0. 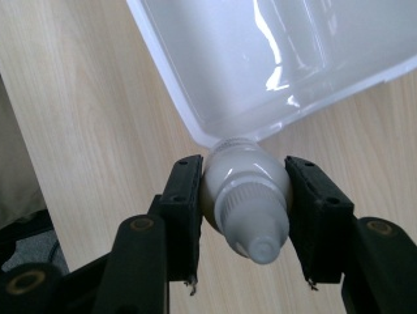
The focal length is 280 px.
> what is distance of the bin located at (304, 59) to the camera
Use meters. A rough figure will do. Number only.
0.30
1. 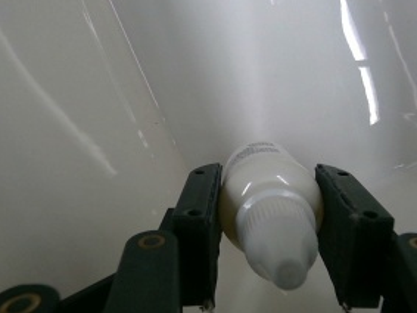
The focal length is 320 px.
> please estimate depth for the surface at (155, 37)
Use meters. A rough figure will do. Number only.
0.17
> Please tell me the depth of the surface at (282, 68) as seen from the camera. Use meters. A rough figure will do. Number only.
0.17
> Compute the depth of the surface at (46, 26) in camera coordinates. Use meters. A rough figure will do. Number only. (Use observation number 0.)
0.27
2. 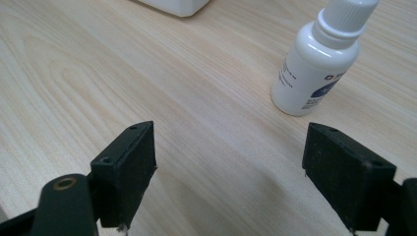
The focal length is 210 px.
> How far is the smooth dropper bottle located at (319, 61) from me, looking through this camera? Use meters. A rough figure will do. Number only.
0.10
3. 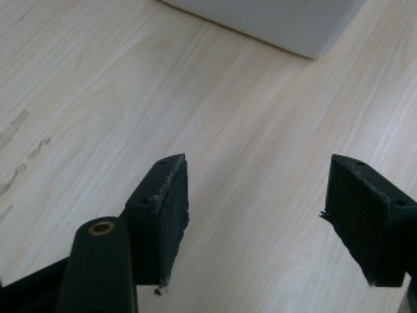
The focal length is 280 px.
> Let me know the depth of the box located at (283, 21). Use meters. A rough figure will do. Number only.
0.19
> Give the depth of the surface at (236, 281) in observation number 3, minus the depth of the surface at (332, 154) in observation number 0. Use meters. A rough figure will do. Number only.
-0.14
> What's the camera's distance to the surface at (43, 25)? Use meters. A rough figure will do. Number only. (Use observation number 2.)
0.18
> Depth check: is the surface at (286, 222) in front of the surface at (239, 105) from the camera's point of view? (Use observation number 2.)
yes
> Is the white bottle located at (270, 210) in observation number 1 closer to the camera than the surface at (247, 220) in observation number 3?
yes
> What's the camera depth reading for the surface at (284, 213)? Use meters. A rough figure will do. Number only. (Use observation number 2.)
0.11
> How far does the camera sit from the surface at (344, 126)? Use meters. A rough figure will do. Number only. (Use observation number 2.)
0.14
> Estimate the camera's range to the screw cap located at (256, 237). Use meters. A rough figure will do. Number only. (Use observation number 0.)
0.07
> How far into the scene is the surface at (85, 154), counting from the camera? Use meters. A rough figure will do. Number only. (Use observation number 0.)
0.29
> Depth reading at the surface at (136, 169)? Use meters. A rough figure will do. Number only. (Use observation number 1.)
0.19
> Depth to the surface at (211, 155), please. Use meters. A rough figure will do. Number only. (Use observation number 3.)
0.20
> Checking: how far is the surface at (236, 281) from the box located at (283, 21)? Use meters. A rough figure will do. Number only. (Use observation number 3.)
0.18
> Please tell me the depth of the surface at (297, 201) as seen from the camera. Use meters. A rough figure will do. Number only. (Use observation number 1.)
0.08
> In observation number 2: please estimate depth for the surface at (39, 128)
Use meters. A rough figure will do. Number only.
0.13
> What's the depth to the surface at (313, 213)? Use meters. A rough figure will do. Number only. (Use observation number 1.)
0.08
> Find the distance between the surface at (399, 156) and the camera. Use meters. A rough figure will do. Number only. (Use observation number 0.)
0.33
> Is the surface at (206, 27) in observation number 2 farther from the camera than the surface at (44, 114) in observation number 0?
no
